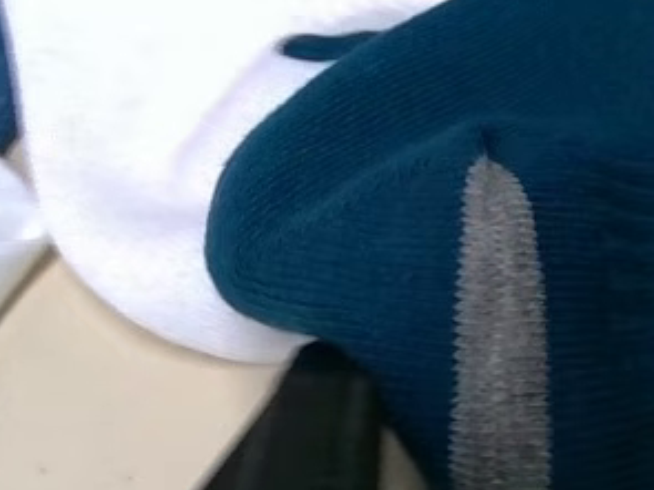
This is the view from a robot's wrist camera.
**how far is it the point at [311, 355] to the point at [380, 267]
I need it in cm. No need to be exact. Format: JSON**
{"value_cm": 1}

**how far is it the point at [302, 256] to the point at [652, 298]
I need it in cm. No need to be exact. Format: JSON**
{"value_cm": 4}

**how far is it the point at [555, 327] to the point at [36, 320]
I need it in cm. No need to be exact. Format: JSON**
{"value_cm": 9}

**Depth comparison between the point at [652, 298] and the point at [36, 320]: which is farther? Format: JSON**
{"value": "point at [36, 320]"}

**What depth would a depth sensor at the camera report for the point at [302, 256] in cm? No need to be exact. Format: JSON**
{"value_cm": 9}

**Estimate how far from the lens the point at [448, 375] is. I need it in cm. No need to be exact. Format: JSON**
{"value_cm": 7}

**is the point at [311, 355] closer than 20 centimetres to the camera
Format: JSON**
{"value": true}

